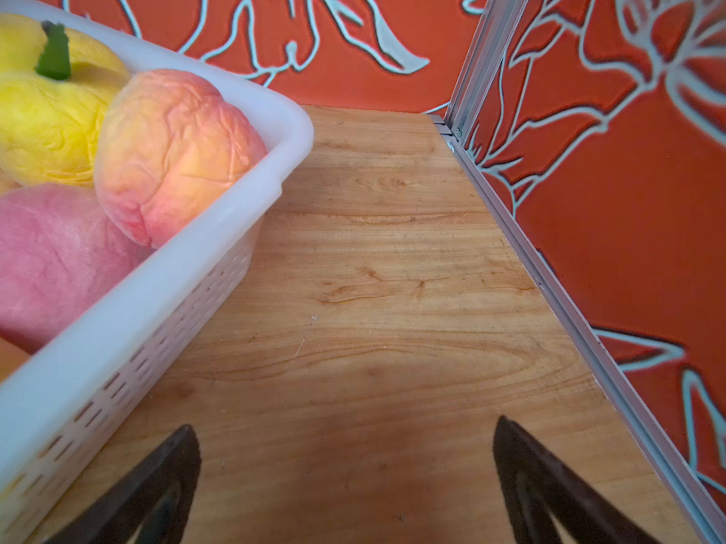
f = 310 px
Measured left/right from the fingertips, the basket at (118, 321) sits 2.3 inches left.
